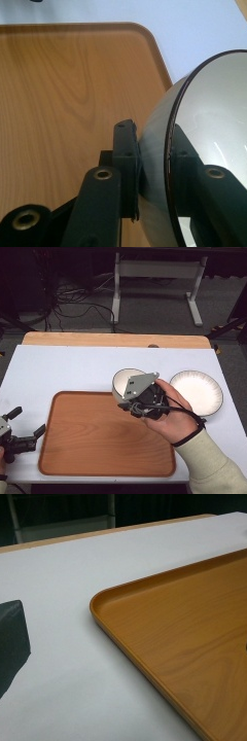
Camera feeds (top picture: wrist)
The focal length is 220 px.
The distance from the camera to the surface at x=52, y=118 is 26.4 centimetres.
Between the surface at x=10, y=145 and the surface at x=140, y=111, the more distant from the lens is the surface at x=140, y=111.
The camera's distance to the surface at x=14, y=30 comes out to 29.4 centimetres.
